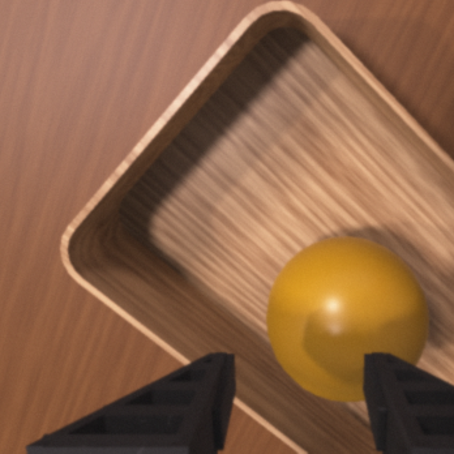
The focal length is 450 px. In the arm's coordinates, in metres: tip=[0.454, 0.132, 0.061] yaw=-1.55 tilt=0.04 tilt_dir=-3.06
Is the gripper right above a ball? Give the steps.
Ball: pixel (345, 315)
Spot straight below the gripper: (298, 317)
Error right in the picture ≈ 0.016 m
Error up in the picture ≈ 0.004 m
Picture right, in the arm's axes = (cos(yaw), sin(yaw)) = (cos(-1.55), sin(-1.55)) = (0.021, -1.000)
Picture up, in the arm's axes = (-sin(yaw), cos(yaw)) = (1.000, 0.021)
Move = error right * picture right + error up * picture up = 0.016 * (0.021, -1.000) + 0.004 * (1.000, 0.021) = (0.004, -0.016) m
Goal = tip + move = (0.454, 0.132) + (0.004, -0.016) = (0.458, 0.116) m
Distance to move = sqrt(0.004^2 + (-0.016)^2) = 0.016 m
Lined up (within 0.02 m)? 0.016 < 0.02, so yes
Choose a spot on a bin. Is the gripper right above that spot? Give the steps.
Bin: pixel (302, 187)
Spot straight below the gripper: (298, 317)
Error right in the picture ≈ 0.002 m
Error up in the picture ≈ 0.035 m
Picture right, in the arm's axes = (cos(yaw), sin(yaw)) = (cos(-1.55), sin(-1.55)) = (0.021, -1.000)
Picture up, in the arm's axes = (-sin(yaw), cos(yaw)) = (1.000, 0.021)
Move = error right * picture right + error up * picture up = 0.002 * (0.021, -1.000) + 0.035 * (1.000, 0.021) = (0.035, -0.001) m
Goal = tip + move = (0.454, 0.132) + (0.035, -0.001) = (0.489, 0.131) m
Distance to move = sqrt(0.035^2 + (-0.001)^2) = 0.035 m
Lined up (within 0.02 m)? 0.035 >= 0.02, so no
